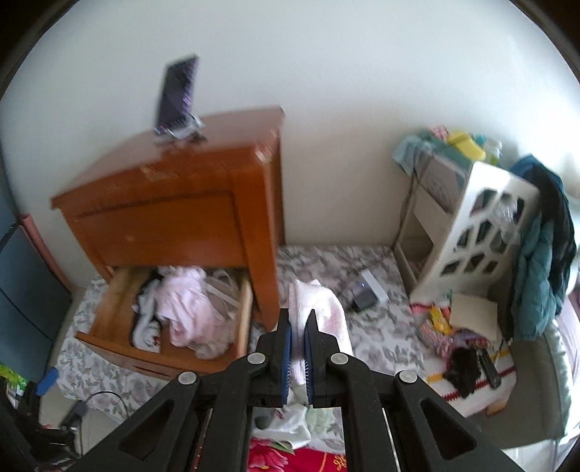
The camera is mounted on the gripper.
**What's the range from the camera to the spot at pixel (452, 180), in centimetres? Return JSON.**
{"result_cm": 40.4}

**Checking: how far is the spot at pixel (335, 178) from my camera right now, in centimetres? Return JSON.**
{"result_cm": 65.3}

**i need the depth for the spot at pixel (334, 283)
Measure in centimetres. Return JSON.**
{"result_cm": 69.4}

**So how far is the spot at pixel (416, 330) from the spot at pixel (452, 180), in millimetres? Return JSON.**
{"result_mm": 426}

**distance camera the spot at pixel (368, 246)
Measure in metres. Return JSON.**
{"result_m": 0.807}

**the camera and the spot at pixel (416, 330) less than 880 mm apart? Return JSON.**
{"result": true}

